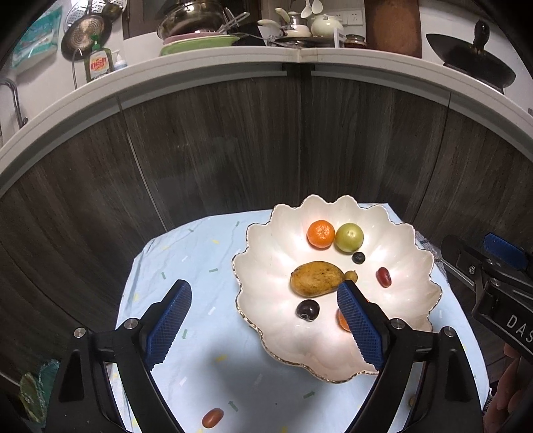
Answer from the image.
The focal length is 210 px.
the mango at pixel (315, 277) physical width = 4.8 centimetres
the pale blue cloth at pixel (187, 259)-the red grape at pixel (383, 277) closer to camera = the red grape
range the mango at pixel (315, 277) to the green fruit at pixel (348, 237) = 9.2 centimetres
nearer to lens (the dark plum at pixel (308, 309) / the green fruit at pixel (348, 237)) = the dark plum
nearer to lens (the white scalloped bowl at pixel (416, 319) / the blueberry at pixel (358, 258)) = the white scalloped bowl
